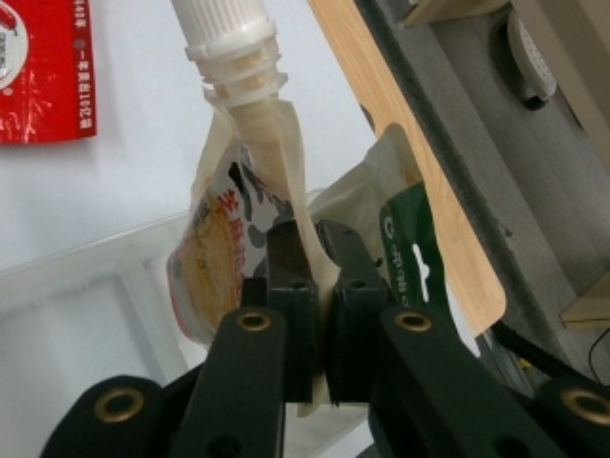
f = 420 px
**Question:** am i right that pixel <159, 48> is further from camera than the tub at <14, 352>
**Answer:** yes

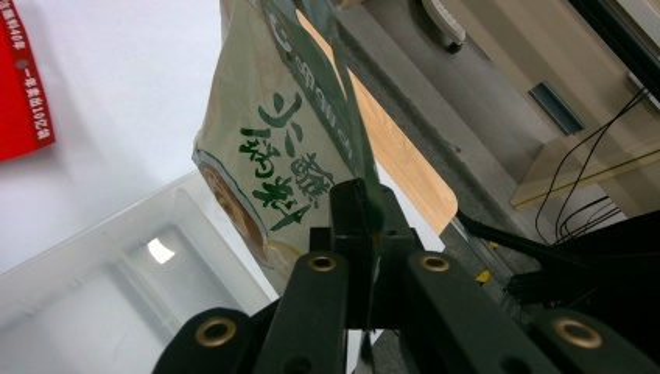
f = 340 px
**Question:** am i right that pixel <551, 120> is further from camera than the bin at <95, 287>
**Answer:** yes

